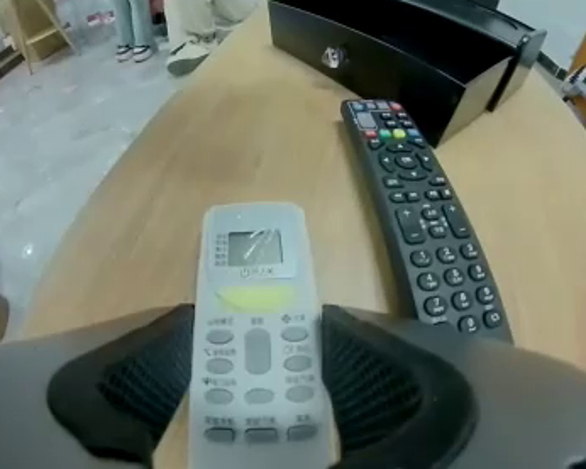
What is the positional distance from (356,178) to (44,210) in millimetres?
1023

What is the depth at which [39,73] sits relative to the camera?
121.7 cm

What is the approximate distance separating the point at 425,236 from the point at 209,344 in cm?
11.0

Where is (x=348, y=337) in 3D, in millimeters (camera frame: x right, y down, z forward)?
(19, 35, 88)

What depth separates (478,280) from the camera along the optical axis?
0.370 feet

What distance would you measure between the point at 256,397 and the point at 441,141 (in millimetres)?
203

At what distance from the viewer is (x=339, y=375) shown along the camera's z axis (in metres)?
0.09

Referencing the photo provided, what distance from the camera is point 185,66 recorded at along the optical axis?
102.9cm

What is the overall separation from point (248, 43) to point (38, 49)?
2.87 metres

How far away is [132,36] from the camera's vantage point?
3.583 ft

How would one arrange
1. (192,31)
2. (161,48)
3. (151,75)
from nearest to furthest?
(192,31) → (151,75) → (161,48)

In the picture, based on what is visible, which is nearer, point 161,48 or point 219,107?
point 219,107

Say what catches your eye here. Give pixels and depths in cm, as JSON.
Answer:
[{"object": "white remote", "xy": [251, 322], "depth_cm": 10.5}]

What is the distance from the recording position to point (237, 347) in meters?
0.10

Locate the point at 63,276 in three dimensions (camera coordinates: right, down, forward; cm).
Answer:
(-13.8, 3.3, 12.3)

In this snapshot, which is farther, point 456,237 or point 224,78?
point 224,78

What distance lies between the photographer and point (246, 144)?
0.18 metres

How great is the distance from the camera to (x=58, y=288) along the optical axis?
11.9 cm
